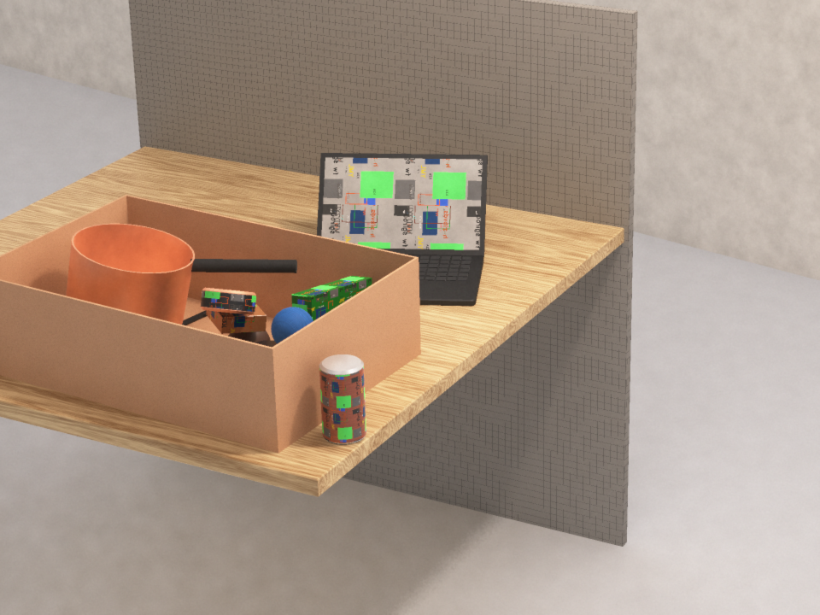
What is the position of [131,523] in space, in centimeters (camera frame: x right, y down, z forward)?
(-57.3, 44.5, 426.7)

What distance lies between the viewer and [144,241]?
3.45 meters

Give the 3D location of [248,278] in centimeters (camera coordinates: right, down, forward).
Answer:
(-27.5, -4.9, 351.3)

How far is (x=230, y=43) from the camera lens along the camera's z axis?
4153 mm

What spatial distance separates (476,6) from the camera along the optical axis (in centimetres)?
384.6

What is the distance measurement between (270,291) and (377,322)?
32.4 centimetres

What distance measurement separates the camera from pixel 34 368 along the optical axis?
328.7 centimetres

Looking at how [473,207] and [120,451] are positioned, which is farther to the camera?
[120,451]

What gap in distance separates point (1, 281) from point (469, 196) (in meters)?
0.91

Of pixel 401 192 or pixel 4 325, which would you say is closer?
pixel 4 325

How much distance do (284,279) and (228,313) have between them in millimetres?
226

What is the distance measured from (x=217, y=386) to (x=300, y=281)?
16.35 inches

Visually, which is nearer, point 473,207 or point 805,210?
point 473,207

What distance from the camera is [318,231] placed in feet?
12.35

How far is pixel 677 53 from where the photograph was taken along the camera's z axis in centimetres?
540.8

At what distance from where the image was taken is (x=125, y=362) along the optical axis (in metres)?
3.17

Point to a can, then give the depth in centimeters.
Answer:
(228, 301), 319.1 centimeters

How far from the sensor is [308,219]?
3946mm
